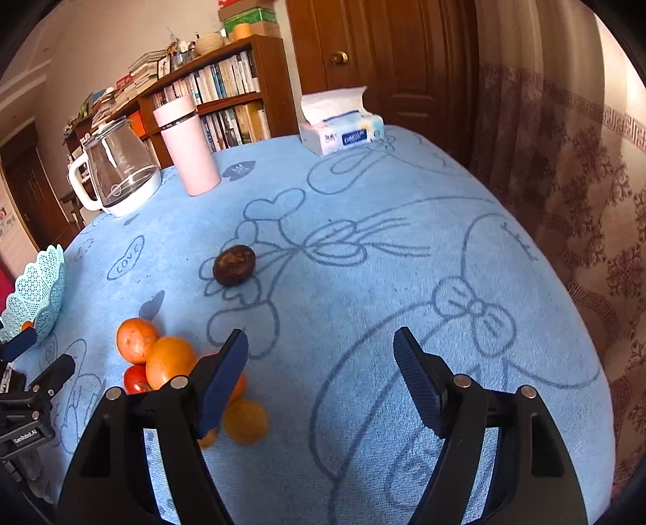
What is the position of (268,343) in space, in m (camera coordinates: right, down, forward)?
(-0.036, 0.053, 0.163)

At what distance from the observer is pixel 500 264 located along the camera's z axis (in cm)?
17.8

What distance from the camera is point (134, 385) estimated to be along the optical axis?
0.416ft

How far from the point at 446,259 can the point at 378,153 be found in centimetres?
23.0

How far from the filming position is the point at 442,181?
0.277 meters

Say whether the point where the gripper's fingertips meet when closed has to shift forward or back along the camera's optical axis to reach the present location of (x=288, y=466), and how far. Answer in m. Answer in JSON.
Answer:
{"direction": "back", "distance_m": 0.026}

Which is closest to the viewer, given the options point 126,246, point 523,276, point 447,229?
point 523,276

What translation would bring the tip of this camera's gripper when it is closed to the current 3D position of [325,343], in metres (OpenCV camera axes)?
(0.002, 0.014, 0.029)

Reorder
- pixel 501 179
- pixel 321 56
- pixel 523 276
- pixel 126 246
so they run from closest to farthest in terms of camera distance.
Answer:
pixel 523 276, pixel 126 246, pixel 501 179, pixel 321 56

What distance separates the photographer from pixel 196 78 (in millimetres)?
833

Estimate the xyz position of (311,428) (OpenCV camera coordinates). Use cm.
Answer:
(-0.5, 9.2, 12.0)

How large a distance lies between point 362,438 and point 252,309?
122mm

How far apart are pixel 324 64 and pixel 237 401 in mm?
1206

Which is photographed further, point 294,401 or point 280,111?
point 280,111

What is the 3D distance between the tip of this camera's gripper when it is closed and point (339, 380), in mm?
36

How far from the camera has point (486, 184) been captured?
2.282ft

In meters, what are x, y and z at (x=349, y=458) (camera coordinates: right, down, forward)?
(0.015, 0.104, 0.104)

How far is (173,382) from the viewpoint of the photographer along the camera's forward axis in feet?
0.225

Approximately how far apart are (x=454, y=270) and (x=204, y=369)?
0.188 metres

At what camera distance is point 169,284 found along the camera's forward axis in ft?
0.722

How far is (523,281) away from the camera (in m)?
0.161

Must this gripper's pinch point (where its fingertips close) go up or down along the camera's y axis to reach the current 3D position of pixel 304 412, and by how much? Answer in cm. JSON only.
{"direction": "down", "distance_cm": 4.9}

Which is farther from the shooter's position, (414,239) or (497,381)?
(414,239)

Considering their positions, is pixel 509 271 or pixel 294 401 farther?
pixel 509 271

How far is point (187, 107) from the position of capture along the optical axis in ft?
0.868

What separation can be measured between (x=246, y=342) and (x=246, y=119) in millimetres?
1135

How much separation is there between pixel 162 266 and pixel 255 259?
0.129 m
